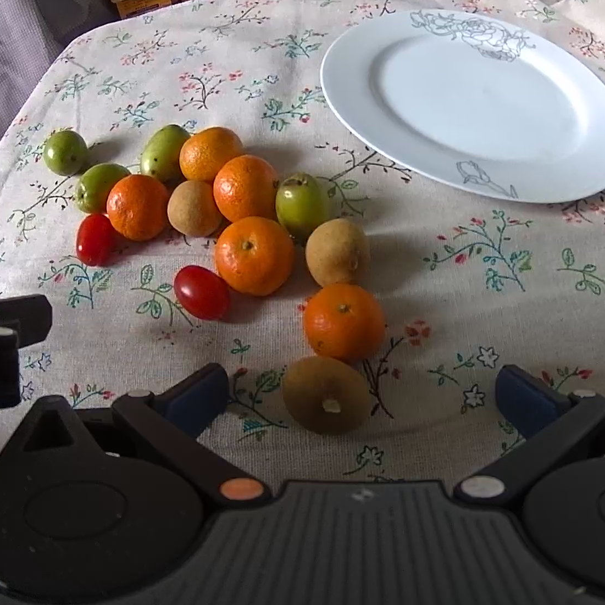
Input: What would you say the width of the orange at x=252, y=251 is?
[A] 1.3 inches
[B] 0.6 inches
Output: A
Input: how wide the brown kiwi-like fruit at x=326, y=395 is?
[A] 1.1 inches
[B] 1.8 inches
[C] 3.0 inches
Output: A
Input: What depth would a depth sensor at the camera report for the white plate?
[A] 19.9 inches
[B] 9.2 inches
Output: B
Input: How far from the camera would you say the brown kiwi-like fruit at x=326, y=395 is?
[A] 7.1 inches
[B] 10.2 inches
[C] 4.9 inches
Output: C
